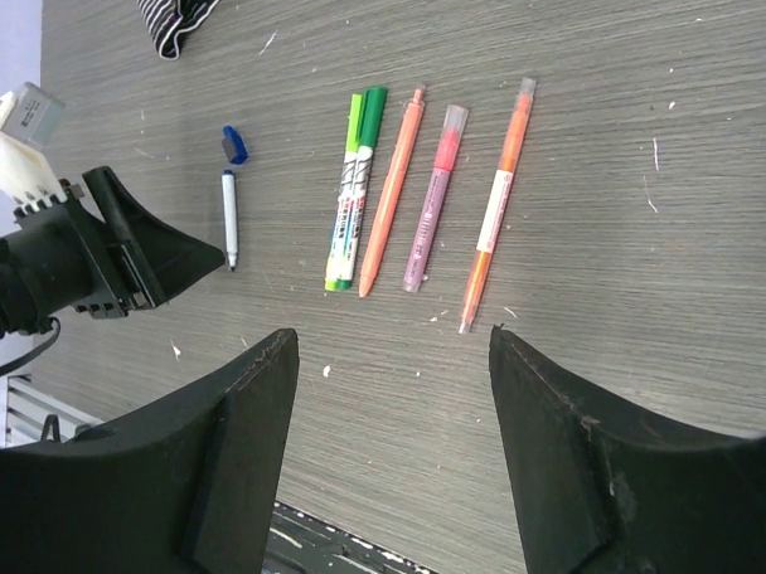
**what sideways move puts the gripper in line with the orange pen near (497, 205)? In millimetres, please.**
About 61 mm to the right.

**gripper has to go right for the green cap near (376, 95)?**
no

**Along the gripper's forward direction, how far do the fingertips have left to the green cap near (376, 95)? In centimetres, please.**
About 22.7 cm, forward only.

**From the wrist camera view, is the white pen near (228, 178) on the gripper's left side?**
yes

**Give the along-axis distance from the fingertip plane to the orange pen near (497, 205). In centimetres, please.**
Something like 13.6 cm.

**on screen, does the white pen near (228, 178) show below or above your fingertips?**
In the image, the white pen near (228, 178) is above the fingertips.

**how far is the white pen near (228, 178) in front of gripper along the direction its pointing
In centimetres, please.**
Estimated 25.0 cm.

